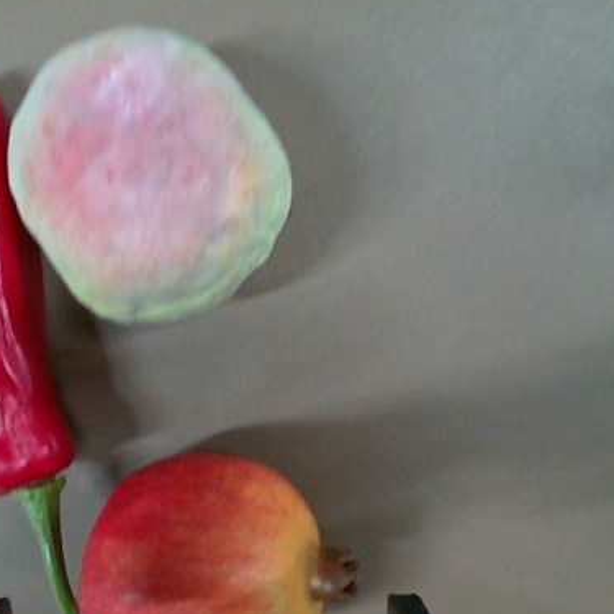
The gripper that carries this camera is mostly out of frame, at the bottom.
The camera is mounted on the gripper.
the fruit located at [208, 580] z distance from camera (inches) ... 6.8
